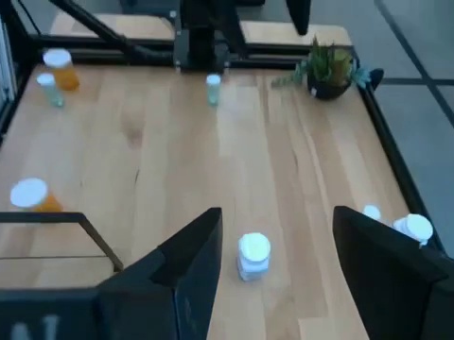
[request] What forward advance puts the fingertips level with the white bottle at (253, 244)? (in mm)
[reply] Around 247 mm to go.
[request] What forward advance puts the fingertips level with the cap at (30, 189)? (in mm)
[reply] Around 290 mm to go.
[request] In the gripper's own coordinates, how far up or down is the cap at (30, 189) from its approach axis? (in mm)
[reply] The up/down move of the end effector in its own frame that lines it up with the cap at (30, 189) is 119 mm down.
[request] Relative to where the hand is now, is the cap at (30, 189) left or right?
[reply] My answer: left.
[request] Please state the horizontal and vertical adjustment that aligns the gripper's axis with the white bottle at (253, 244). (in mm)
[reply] The gripper should go 10 mm left and 178 mm down.
